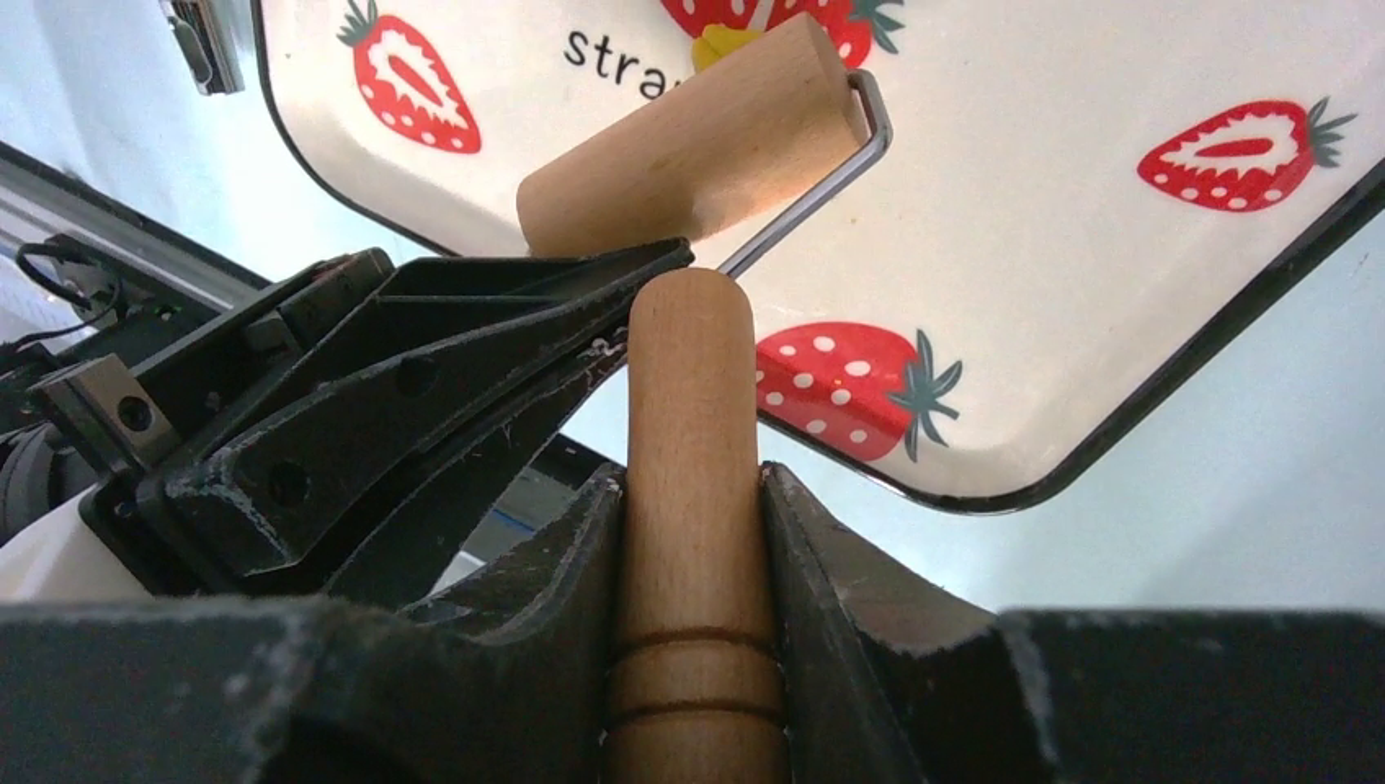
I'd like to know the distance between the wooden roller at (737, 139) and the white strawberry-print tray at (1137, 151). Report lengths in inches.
4.9
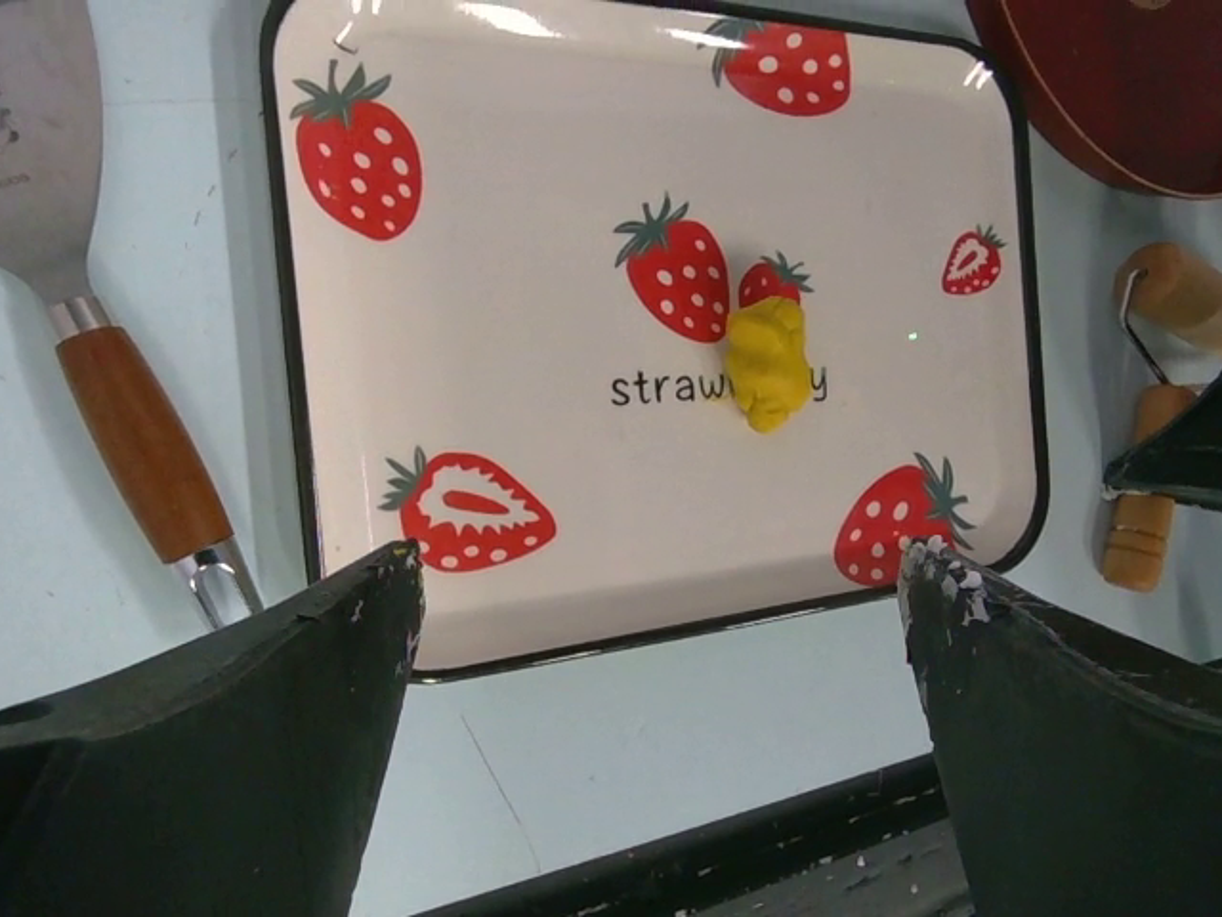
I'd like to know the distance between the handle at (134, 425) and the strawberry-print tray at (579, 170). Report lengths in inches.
7.4
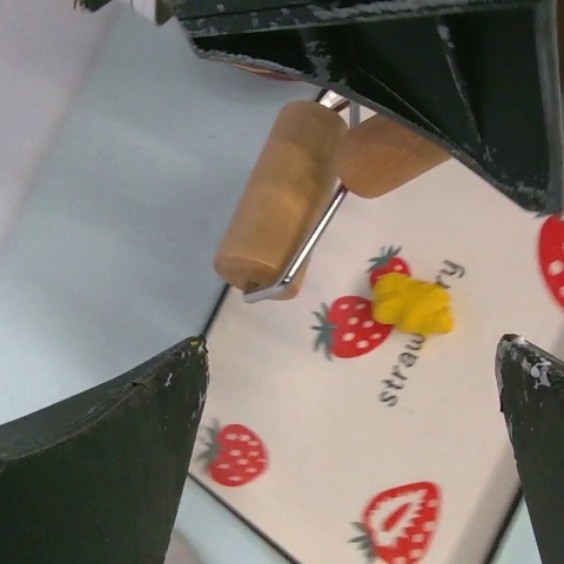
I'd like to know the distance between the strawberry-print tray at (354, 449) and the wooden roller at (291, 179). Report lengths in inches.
8.3
